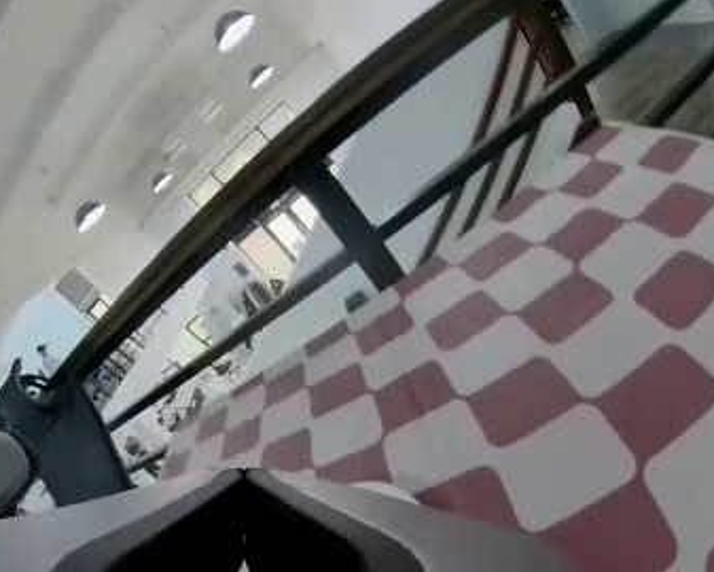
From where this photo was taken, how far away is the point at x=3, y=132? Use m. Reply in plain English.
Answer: Relative to the camera, the point at x=3, y=132 sits at a depth of 1.910m.
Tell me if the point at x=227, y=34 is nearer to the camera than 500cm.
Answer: Yes.
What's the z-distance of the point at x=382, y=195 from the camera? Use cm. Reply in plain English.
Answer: The point at x=382, y=195 sits 193.8cm from the camera.
